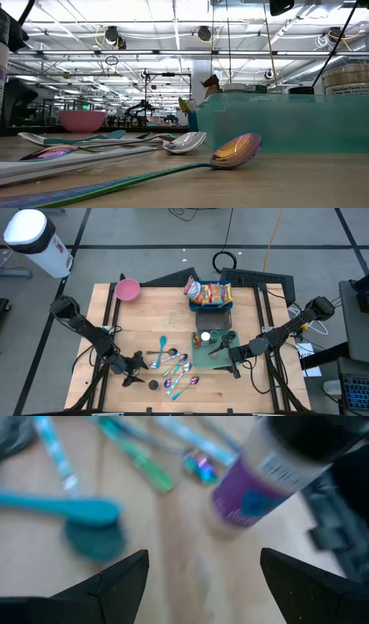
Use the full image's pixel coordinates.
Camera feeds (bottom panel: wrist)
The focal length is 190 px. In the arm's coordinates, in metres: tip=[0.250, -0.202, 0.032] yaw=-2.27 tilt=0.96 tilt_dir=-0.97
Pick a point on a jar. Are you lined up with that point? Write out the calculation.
Jar: pixel (271, 474)
Spot straight below the gripper: (181, 573)
Offset right in the image ~ 0.020 m
Offset up in the image ~ 0.032 m
Image right, in the arm's axes = (cos(yaw), sin(yaw)) = (cos(-2.27), sin(-2.27)) = (-0.644, -0.765)
Image up, in the arm's axes = (-sin(yaw), cos(yaw)) = (0.765, -0.644)
Move = offset right * image right + offset up * image up = 0.020 * (-0.644, -0.765) + 0.032 * (0.765, -0.644) = (0.012, -0.036) m
New position = tip + move = (0.250, -0.202) + (0.012, -0.036) = (0.262, -0.238) m
Distance to move = sqrt(0.012**2 + (-0.036)**2) = 0.038 m
Lined up (within 0.02 m)? 0.038 >= 0.02, so no
